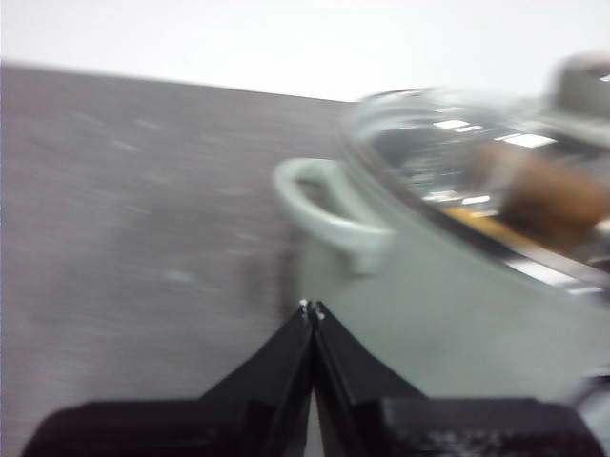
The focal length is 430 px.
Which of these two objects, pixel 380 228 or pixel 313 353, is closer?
pixel 313 353

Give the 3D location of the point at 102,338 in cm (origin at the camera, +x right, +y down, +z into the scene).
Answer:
(-12.7, 6.7, 26.5)

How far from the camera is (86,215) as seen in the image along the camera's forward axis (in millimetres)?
367

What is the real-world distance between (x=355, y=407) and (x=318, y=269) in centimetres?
18.4

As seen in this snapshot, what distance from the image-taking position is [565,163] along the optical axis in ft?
0.792

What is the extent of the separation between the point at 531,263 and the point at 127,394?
21.3 centimetres

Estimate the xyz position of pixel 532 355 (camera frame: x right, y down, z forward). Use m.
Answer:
(0.092, 0.053, 0.183)

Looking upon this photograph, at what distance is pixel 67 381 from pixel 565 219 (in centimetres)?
29.3

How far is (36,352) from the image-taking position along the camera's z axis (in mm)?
248

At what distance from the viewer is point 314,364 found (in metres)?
0.113

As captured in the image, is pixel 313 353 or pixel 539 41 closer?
pixel 313 353

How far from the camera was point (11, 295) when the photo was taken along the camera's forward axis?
28.0 centimetres

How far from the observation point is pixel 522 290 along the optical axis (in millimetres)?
165

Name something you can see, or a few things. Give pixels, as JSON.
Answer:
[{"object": "corn", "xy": [477, 223]}, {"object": "lid", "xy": [476, 162]}]

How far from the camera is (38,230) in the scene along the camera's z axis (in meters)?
0.338

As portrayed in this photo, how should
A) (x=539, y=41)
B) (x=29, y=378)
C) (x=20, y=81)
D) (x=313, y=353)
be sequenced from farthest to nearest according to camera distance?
1. (x=539, y=41)
2. (x=20, y=81)
3. (x=29, y=378)
4. (x=313, y=353)

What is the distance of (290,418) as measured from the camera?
9.0cm

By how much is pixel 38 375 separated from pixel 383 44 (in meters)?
0.706
